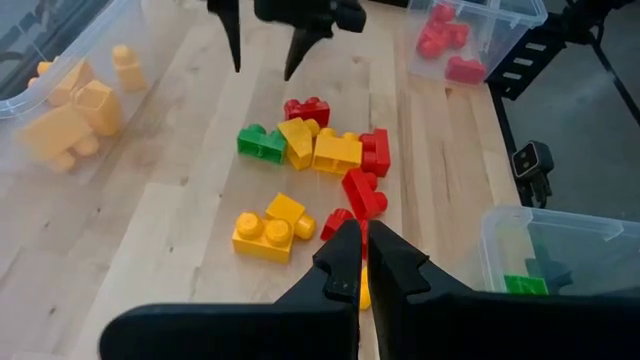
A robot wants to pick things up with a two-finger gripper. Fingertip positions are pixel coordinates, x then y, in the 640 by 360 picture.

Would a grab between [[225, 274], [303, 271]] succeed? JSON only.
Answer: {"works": false, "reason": "misses"}

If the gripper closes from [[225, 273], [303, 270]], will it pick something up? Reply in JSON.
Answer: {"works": false, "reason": "misses"}

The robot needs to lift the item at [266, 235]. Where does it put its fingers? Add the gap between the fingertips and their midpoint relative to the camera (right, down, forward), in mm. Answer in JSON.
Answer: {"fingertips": [[258, 259], [270, 217]], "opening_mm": 52, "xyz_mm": [-65, 60, 362]}

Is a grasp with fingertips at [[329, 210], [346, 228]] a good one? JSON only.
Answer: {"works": true}

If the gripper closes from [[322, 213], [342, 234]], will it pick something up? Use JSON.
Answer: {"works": true}

